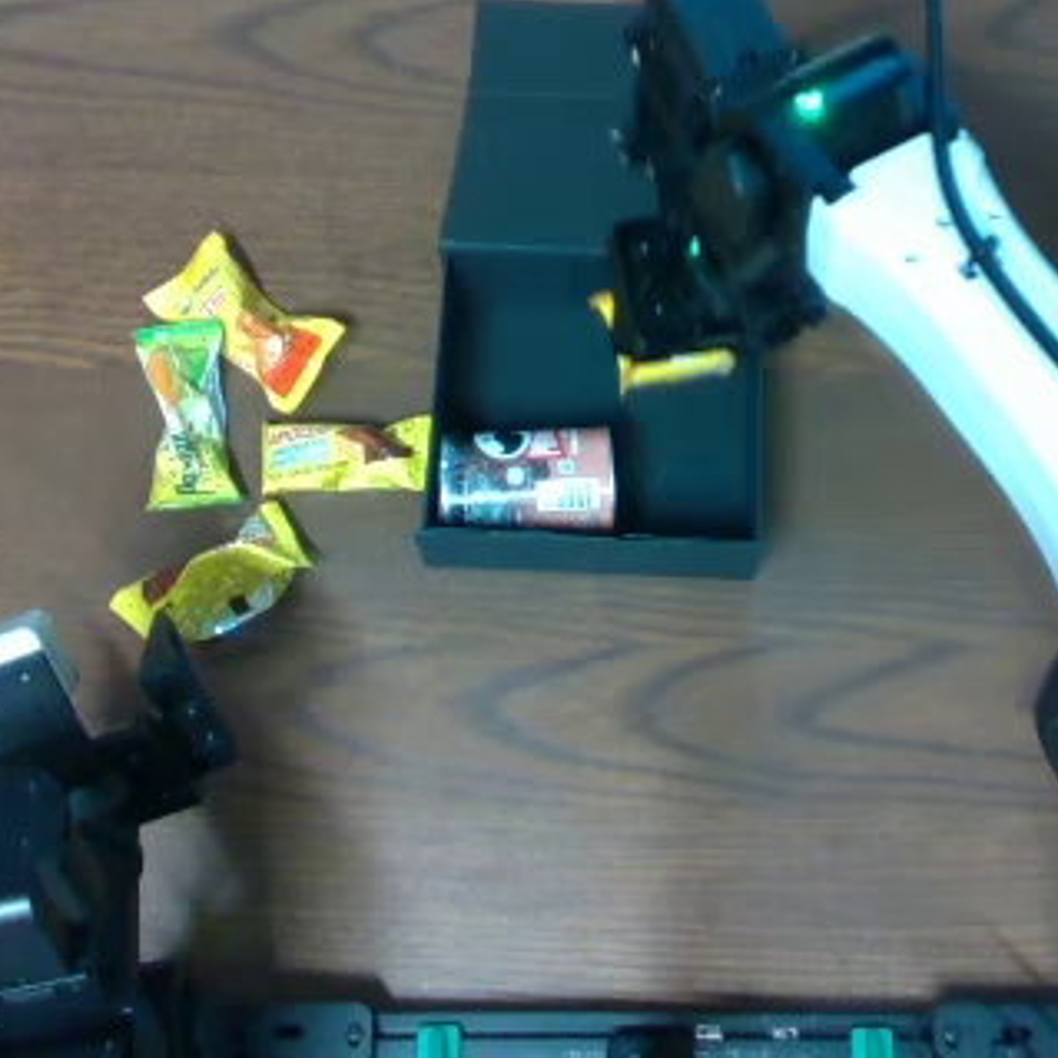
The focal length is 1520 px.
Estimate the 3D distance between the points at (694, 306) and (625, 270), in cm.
3.7
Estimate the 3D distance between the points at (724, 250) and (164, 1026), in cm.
40.8
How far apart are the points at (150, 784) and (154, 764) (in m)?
0.015
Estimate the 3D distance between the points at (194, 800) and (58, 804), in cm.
14.6
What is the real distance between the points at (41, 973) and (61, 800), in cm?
6.7
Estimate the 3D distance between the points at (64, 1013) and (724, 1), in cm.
49.3
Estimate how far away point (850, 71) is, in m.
0.562
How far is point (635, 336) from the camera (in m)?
0.711
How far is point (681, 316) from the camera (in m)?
0.719
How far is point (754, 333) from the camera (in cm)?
73.0
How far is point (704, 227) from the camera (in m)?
0.674
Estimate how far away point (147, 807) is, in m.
0.735
